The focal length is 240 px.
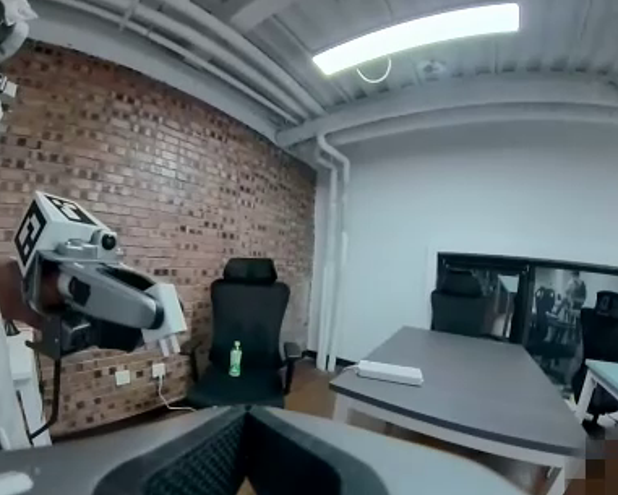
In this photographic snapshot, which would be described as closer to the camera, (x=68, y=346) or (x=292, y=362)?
(x=68, y=346)

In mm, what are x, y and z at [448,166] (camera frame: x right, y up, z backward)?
(1281, 753, -2199)

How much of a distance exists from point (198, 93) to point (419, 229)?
2101 millimetres

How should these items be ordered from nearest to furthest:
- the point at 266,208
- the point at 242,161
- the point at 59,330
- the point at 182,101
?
the point at 59,330 → the point at 182,101 → the point at 242,161 → the point at 266,208

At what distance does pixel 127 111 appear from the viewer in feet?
3.64

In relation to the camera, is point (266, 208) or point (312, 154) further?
point (312, 154)

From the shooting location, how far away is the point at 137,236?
3.818ft

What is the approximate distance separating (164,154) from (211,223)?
0.56 meters

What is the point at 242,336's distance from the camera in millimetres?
1317

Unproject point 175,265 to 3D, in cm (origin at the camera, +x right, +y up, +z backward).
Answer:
(-82.4, -9.4, -137.5)

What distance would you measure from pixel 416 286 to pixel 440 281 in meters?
0.22

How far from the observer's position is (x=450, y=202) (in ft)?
7.09

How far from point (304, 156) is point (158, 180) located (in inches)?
65.89

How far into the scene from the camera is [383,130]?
206.3 cm

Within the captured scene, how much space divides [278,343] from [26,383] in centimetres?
122.3

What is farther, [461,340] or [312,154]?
[312,154]

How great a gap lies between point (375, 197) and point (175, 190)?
1.85 metres

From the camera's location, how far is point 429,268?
2.17 meters

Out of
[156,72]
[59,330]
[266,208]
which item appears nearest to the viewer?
[59,330]

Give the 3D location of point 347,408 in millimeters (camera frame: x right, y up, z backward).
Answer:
(139, -476, -656)

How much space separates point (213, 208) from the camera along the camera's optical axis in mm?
1654

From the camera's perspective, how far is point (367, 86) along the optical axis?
2204 mm

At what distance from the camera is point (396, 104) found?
1846 millimetres
